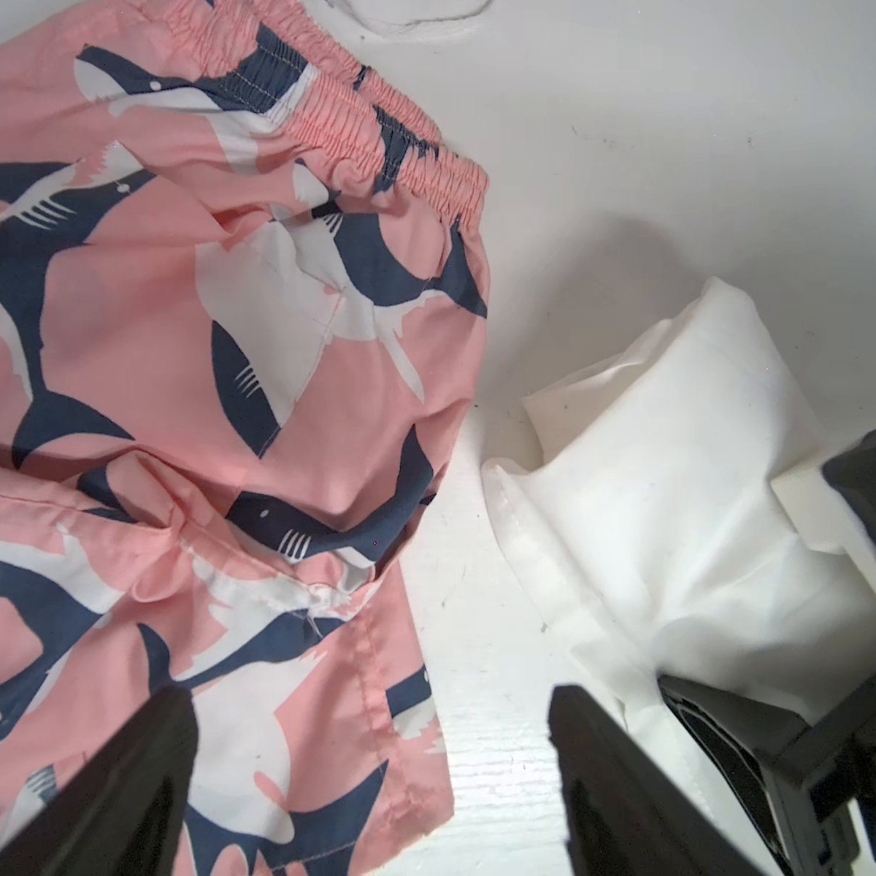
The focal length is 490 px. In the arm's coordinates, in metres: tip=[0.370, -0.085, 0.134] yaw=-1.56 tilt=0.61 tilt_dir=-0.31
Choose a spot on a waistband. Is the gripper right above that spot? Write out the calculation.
Waistband: pixel (351, 117)
Where the gripper would land: (321, 596)
Offset right in the picture ≈ 0.008 m
Offset up in the picture ≈ 0.175 m
Picture right, in the arm's axes = (cos(yaw), sin(yaw)) = (cos(-1.56), sin(-1.56)) = (0.011, -1.000)
Picture up, in the arm's axes = (-sin(yaw), cos(yaw)) = (1.000, 0.011)
Move = offset right × picture right + offset up × picture up = 0.008 × (0.011, -1.000) + 0.175 × (1.000, 0.011) = (0.175, -0.006) m
Goal = tip + move = (0.370, -0.085) + (0.175, -0.006) = (0.545, -0.091) m
Length of the move = √(0.175² + (-0.006)²) = 0.175 m
Lined up (within 0.02 m)? 0.175 ≥ 0.02, so no
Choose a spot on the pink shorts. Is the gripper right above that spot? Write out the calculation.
Pink shorts: pixel (79, 387)
Where the gripper would land: (321, 596)
Offset right in the picture ≈ -0.086 m
Offset up in the picture ≈ 0.073 m
Picture right, in the arm's axes = (cos(yaw), sin(yaw)) = (cos(-1.56), sin(-1.56)) = (0.011, -1.000)
Picture up, in the arm's axes = (-sin(yaw), cos(yaw)) = (1.000, 0.011)
Move = offset right × picture right + offset up × picture up = -0.086 × (0.011, -1.000) + 0.073 × (1.000, 0.011) = (0.072, 0.087) m
Goal = tip + move = (0.370, -0.085) + (0.072, 0.087) = (0.442, 0.002) m
Length of the move = √(0.072² + 0.087²) = 0.113 m
Lined up (within 0.02 m)? 0.113 ≥ 0.02, so no
